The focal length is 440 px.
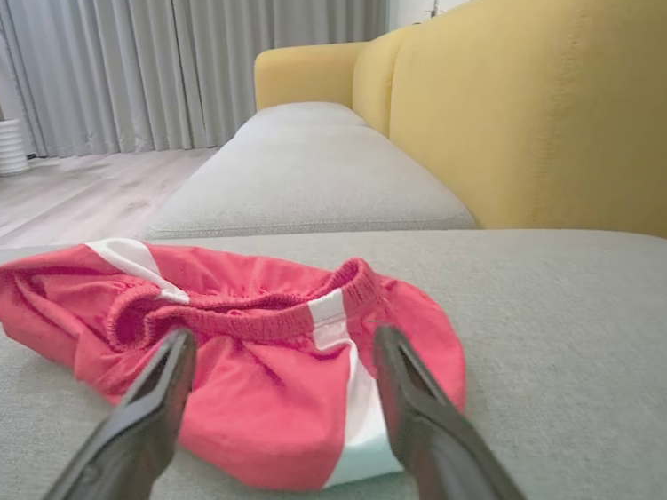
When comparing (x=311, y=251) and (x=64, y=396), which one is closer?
(x=64, y=396)

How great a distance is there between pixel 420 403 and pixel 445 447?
0.011 m

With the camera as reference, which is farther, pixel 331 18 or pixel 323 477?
pixel 331 18

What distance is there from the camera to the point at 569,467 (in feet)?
0.701

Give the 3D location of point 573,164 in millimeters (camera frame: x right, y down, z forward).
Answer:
(319, -111, 647)

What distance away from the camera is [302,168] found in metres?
0.905

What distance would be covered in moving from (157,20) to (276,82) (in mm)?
1378

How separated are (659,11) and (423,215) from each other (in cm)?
36.3

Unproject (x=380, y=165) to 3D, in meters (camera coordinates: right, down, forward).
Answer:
(0.094, -0.171, 0.960)

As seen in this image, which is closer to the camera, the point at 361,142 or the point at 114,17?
the point at 361,142

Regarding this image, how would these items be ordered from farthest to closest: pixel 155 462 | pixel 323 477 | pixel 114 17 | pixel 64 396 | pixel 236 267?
pixel 114 17
pixel 236 267
pixel 64 396
pixel 323 477
pixel 155 462

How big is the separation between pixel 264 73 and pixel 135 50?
1.403 m

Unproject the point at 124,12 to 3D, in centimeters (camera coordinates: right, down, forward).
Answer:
(-162.1, -184.3, 345.8)

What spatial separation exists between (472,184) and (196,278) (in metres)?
0.647

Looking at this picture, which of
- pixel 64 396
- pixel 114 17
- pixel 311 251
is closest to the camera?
pixel 64 396

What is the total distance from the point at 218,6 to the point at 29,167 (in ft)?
6.294

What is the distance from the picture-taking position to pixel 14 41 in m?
3.425

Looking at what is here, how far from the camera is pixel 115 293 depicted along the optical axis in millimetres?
266

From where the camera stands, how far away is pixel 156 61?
359.4 cm

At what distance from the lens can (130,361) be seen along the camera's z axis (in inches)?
9.33

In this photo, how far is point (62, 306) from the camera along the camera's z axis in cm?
26.2

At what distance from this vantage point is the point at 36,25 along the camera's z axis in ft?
11.207

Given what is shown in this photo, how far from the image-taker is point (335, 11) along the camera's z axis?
3608mm
